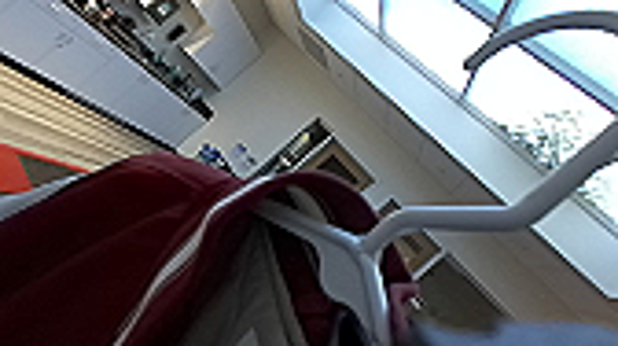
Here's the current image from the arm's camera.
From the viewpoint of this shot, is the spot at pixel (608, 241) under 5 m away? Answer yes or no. yes
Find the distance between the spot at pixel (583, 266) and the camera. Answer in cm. 286.0 cm
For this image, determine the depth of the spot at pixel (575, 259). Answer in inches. 113.5 in
